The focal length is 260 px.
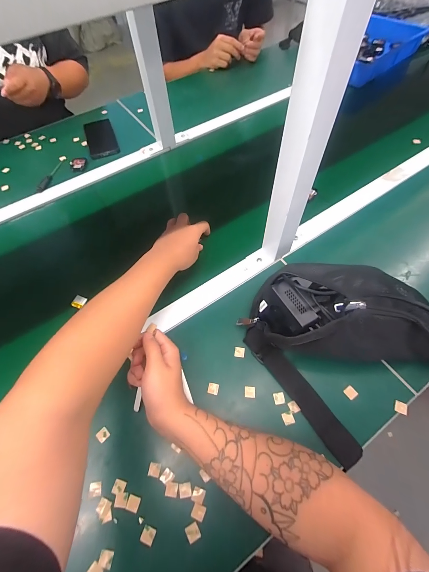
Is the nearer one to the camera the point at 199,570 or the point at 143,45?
the point at 199,570

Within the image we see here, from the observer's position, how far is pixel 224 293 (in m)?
0.473

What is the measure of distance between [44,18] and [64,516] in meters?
0.351

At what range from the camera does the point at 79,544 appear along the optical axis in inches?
12.56

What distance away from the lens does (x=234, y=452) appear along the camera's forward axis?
302 millimetres

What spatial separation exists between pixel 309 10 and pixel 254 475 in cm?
45.5

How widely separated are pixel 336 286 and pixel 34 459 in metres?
0.419

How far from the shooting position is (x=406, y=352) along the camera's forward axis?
397mm

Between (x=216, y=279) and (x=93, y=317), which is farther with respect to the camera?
(x=216, y=279)

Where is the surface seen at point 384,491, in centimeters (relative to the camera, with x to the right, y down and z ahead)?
(59.5, 71.9, 91.3)

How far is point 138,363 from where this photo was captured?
0.370 m

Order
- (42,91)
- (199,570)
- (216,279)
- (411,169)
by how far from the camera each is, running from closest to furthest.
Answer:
1. (199,570)
2. (216,279)
3. (411,169)
4. (42,91)

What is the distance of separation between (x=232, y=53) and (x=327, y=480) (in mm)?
1171

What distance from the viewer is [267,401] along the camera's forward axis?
387mm

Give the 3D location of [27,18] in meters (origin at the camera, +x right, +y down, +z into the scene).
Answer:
(-0.104, -0.148, 0.144)

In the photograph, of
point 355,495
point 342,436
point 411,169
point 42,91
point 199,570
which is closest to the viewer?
point 355,495

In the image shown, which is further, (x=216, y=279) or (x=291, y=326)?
(x=216, y=279)

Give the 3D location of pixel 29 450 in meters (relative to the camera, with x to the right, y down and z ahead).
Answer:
(-0.149, 0.132, 0.209)

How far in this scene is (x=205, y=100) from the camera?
862mm

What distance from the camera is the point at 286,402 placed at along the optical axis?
0.385 meters

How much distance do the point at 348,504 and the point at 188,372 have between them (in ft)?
0.796

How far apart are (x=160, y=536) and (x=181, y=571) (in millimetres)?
40

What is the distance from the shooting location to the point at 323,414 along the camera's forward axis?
14.78 inches
